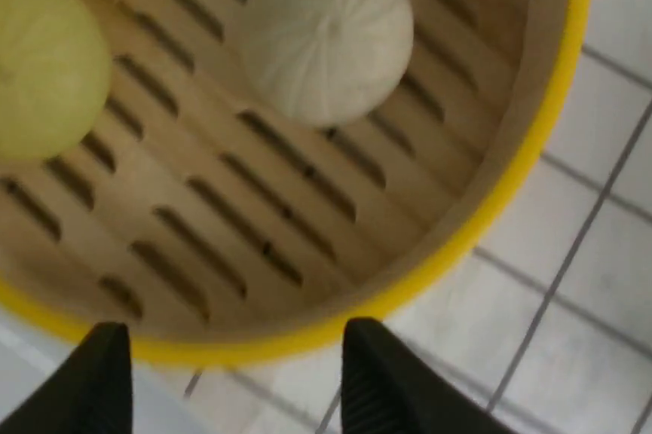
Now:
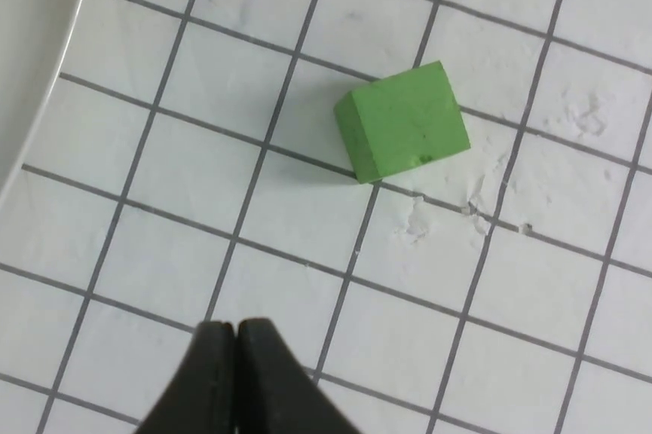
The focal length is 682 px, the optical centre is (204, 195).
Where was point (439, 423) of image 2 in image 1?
out of view
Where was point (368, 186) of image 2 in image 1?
out of view
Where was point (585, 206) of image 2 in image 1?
out of view
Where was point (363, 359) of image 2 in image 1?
out of view
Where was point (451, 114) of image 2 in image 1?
out of view
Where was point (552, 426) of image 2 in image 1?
out of view
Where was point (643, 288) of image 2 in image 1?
out of view
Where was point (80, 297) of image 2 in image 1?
out of view
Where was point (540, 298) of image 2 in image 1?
out of view
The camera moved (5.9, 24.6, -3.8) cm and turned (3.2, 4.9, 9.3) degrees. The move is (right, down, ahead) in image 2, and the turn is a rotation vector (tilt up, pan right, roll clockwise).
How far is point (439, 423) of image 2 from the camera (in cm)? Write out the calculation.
In image 1: out of view, so can't triangulate
Depth ≈ 27.4 cm
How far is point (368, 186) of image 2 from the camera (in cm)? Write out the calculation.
In image 1: out of view, so can't triangulate
Depth ≈ 28.2 cm
